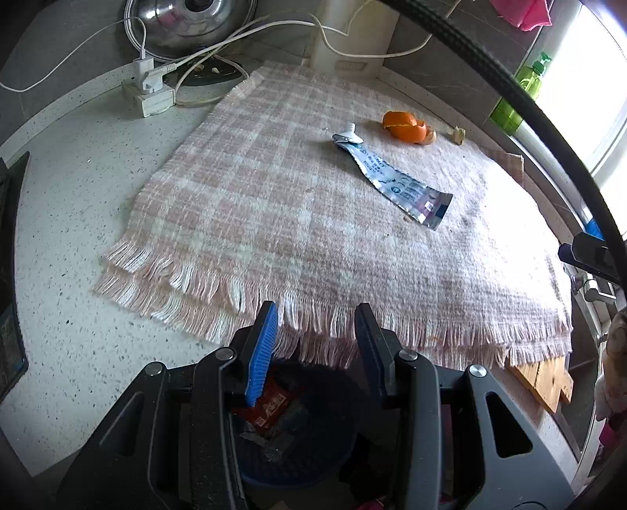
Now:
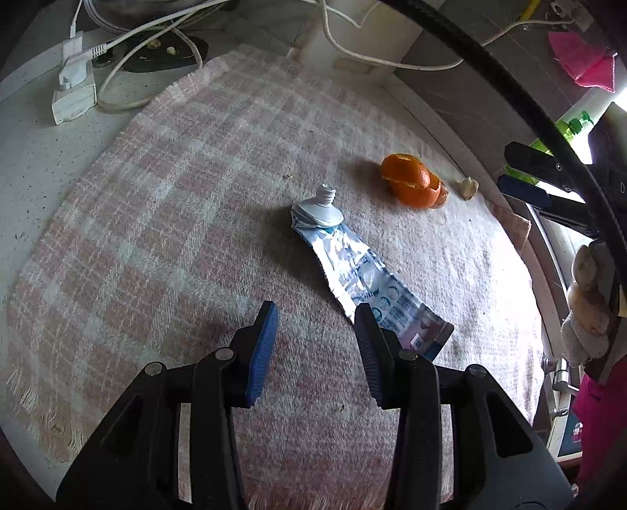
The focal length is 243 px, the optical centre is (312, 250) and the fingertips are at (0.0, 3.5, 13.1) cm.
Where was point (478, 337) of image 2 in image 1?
[484, 218]
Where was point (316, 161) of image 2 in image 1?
[339, 121]
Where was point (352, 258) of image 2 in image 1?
[374, 162]
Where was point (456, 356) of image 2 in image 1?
[466, 226]
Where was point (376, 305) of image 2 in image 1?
[395, 185]
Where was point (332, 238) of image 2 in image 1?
[359, 150]
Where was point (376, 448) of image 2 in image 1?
[421, 269]
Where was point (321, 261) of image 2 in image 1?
[355, 160]
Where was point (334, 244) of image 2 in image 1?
[361, 153]
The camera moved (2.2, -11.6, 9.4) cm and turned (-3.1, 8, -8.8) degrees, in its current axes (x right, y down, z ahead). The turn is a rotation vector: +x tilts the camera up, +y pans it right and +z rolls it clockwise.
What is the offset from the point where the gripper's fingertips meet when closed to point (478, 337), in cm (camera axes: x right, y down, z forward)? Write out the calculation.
Match in image 1: (484, 218)
Lens distortion: too large to triangulate
Estimated depth ≈ 20.3 cm
Right of the camera ≈ 17.8 cm
Down from the camera ≈ 9.3 cm
Offset = (right, down, depth) - fingertips = (17.8, 9.3, 20.3) - (0.0, 3.5, 13.1) = (17.8, 5.8, 7.2) cm
Between the fingers? no
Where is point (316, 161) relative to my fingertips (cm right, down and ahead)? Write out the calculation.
Match in image 1: (339, 121)
Lens distortion: too large to triangulate
Estimated depth ≈ 21.5 cm
Right of the camera ≈ 0.3 cm
Down from the camera ≈ -8.3 cm
Offset = (right, down, depth) - fingertips = (0.3, -8.3, 21.5) - (0.0, 3.5, 13.1) = (0.3, -11.8, 8.4) cm
Between the fingers? no
